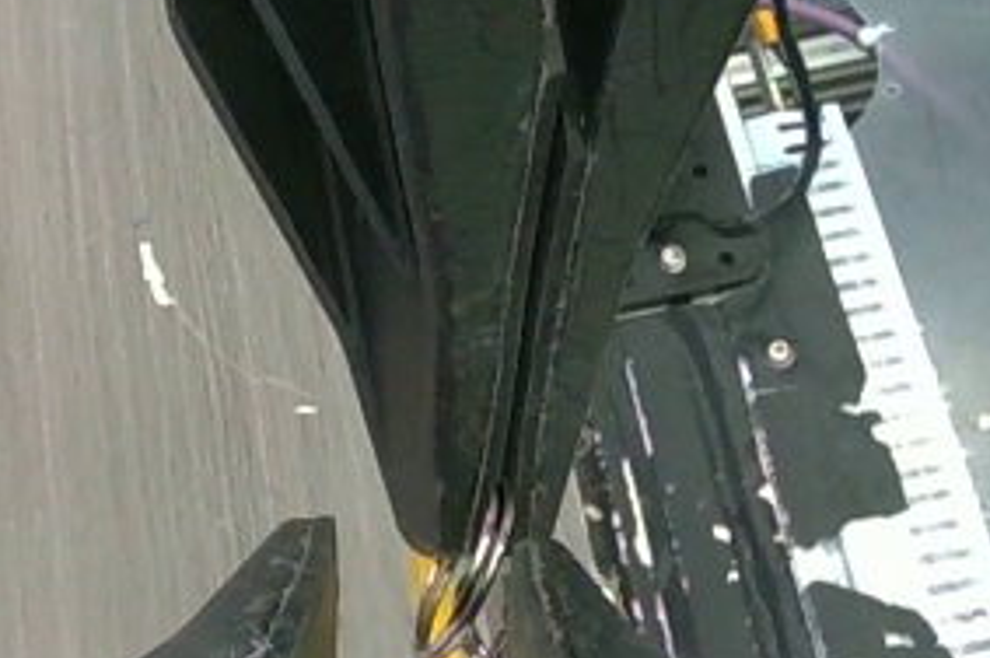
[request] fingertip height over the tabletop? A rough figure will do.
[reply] around 34 centimeters
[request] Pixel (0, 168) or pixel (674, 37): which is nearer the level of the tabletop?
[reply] pixel (0, 168)
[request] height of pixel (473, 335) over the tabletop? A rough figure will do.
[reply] around 36 centimeters
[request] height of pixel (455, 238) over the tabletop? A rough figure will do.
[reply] around 37 centimeters
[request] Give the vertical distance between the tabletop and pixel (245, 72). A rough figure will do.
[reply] around 35 centimeters
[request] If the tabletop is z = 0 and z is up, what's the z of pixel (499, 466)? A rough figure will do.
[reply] around 34 centimeters
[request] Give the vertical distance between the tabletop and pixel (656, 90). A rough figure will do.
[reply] around 37 centimeters
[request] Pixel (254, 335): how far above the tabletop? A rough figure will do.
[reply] around 0 centimeters
